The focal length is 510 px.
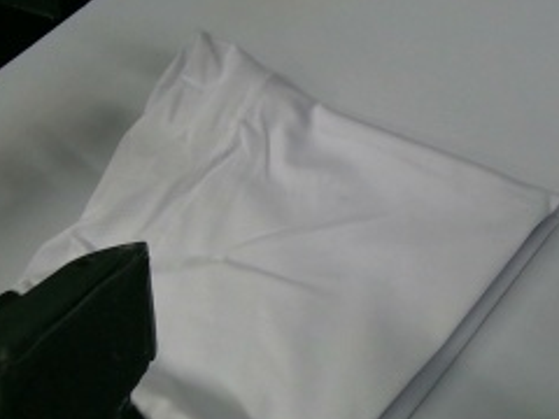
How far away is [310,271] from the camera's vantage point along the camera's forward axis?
0.210 meters

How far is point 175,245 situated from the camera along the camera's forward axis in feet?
0.838

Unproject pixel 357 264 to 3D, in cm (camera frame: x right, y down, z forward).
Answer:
(3.2, 2.2, 20.2)

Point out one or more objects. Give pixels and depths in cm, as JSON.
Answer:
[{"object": "garment", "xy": [299, 280], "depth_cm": 21.0}]

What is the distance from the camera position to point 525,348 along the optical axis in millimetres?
155

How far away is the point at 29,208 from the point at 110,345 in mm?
293

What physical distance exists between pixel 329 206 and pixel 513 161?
82 millimetres

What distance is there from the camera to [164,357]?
0.703 ft

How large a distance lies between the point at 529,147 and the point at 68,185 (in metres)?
0.272

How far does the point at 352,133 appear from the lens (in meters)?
0.252

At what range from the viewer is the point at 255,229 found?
239 millimetres

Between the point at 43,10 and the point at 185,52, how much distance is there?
0.350ft

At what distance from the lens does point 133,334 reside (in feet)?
0.279

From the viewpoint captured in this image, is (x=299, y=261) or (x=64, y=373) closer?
(x=64, y=373)

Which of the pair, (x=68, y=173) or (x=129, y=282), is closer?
(x=129, y=282)

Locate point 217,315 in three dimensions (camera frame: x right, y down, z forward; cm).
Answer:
(-2.5, 4.5, 21.7)

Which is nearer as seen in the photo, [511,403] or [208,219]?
[511,403]

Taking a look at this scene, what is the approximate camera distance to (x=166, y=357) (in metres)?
0.214
